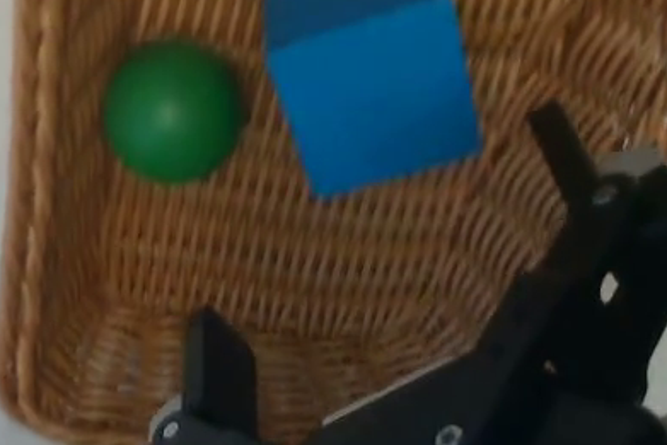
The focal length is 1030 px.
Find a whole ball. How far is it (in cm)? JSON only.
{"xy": [174, 108], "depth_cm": 30.4}
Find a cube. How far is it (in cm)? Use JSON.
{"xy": [369, 70], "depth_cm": 27.4}
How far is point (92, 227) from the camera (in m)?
0.37
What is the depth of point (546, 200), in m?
0.34
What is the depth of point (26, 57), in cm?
27.6
